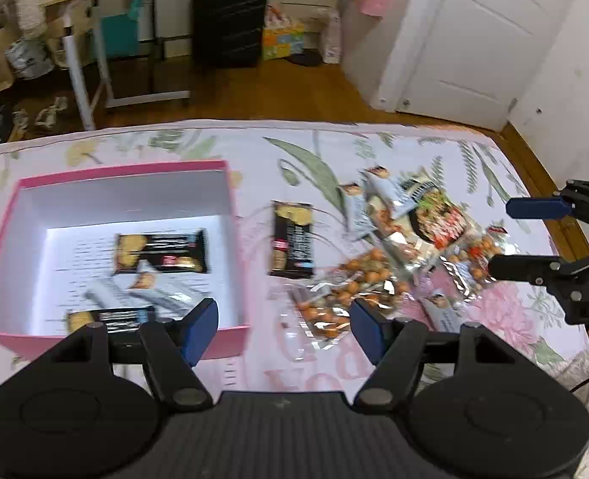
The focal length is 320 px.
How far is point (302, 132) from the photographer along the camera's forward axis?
0.578m

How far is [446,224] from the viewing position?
1.485ft

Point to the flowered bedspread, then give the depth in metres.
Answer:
(311, 147), 0.556 metres

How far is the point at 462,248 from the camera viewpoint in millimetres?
461

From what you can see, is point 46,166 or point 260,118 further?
point 260,118

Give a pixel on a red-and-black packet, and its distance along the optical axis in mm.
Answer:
(440, 223), 450 mm

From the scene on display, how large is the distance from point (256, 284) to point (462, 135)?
625mm

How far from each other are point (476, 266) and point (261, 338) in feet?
1.126

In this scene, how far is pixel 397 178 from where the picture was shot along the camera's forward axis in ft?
1.787

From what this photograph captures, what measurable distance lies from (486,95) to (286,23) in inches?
46.72

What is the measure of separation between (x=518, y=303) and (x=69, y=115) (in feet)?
5.396

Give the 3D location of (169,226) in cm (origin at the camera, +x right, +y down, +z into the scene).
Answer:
(-17.3, -1.8, 41.7)

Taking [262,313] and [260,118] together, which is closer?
[262,313]

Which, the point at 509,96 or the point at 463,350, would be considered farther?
the point at 509,96

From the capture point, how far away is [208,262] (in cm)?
39.9

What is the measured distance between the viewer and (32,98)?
1.063 meters

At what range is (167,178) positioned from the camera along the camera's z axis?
1.179 feet

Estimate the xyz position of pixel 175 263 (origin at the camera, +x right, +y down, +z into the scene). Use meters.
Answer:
(-0.148, 0.030, 0.378)

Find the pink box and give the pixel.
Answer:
(123, 172)

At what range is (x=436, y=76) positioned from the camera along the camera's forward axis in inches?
51.48
